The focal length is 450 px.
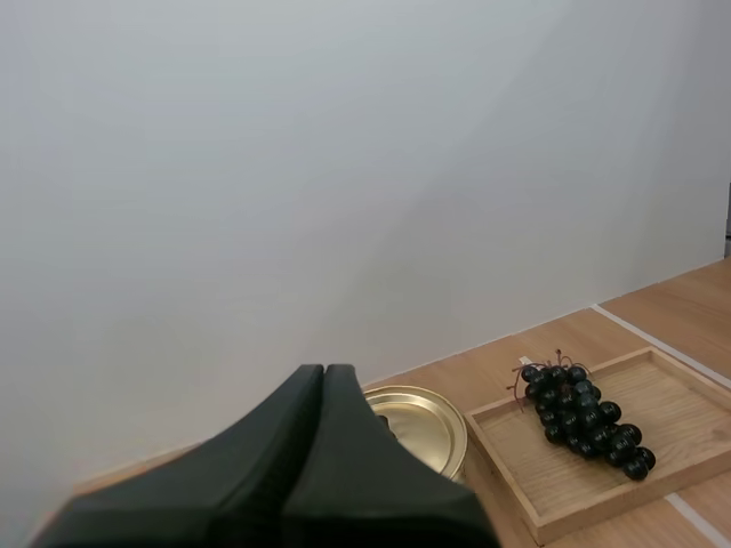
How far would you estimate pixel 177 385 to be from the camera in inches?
23.10

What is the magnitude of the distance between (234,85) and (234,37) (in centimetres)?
4.7

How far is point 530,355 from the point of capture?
0.635 meters

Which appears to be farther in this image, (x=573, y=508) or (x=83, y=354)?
(x=83, y=354)

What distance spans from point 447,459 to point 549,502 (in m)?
0.107

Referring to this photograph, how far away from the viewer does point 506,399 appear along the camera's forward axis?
530 mm

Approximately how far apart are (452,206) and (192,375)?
412 mm

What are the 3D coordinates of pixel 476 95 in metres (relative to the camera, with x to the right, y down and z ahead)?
(0.127, -0.219, 0.546)

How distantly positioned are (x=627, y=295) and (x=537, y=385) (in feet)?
1.072

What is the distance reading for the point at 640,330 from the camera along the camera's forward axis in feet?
2.054

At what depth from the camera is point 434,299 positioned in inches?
25.01

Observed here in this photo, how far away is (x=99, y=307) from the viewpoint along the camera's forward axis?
1.721ft

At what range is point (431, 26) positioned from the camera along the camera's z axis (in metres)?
0.505

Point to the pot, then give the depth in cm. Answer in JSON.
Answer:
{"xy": [425, 425], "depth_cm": 45.8}

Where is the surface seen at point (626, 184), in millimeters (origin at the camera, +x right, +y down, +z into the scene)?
(370, -130, 645)

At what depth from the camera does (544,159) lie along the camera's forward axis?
59.9 centimetres

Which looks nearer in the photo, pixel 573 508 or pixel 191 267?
pixel 573 508

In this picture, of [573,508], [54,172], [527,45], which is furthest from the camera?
[527,45]
